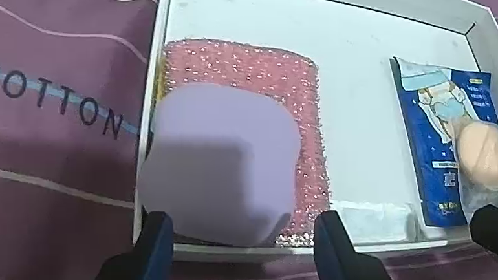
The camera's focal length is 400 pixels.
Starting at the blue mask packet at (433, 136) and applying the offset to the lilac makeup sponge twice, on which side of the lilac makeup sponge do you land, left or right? left
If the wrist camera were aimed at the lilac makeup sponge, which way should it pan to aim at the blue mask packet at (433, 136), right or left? right
